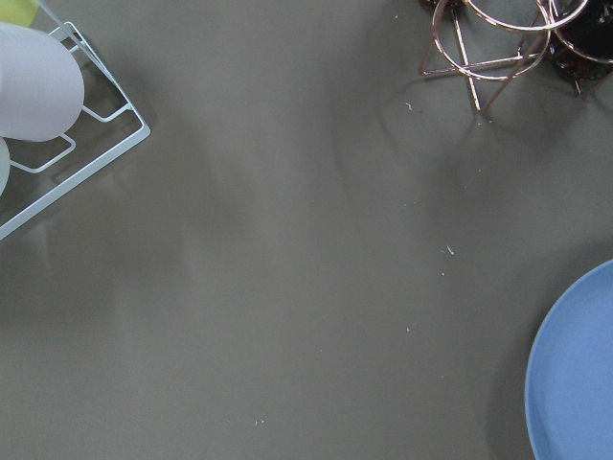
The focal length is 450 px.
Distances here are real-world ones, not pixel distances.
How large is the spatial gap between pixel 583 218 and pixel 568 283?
5.4 centimetres

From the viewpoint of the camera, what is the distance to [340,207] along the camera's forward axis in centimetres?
37.0

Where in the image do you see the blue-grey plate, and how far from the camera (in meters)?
(575, 374), 0.336 meters

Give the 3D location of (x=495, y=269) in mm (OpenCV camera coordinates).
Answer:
(151, 30, 356)

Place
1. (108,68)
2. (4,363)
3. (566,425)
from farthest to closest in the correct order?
1. (108,68)
2. (4,363)
3. (566,425)

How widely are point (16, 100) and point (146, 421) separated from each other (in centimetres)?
24.6

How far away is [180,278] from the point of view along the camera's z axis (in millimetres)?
367

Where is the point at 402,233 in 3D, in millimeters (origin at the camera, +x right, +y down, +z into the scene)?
(78, 1, 364)

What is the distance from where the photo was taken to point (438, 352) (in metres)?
0.347

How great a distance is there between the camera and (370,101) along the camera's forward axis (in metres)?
0.386

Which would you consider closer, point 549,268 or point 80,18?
point 549,268

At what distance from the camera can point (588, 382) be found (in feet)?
1.100

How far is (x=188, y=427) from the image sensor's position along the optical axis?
0.346m

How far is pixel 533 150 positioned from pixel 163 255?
320 mm

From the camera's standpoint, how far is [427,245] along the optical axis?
1.186ft

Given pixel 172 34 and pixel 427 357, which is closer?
pixel 427 357

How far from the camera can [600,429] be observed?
0.330 meters

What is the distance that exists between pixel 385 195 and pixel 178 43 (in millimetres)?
233
